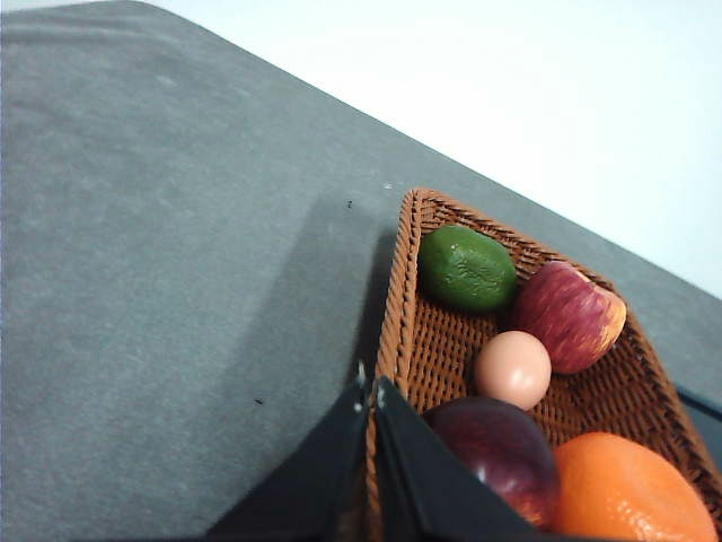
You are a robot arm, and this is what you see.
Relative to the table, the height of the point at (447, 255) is 5.6cm.
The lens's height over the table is 20.4cm.
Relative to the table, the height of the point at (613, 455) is 6.9cm.
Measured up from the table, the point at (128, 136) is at 0.0cm.
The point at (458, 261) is 5.7cm above the table.
